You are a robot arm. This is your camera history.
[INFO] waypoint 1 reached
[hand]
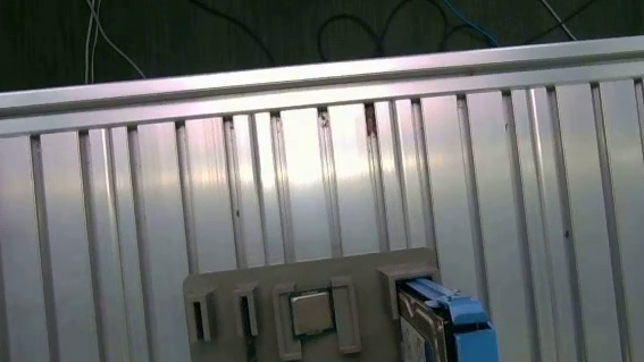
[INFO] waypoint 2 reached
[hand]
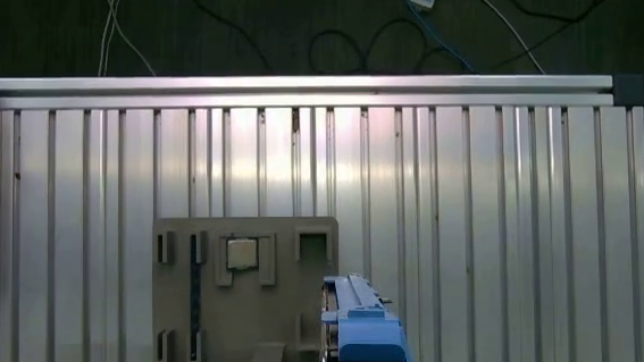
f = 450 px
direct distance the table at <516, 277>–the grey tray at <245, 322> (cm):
31.7
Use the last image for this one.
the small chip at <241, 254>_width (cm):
3.3
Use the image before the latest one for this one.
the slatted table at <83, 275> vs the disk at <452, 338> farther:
slatted table
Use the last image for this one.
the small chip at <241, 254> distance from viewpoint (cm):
49.9
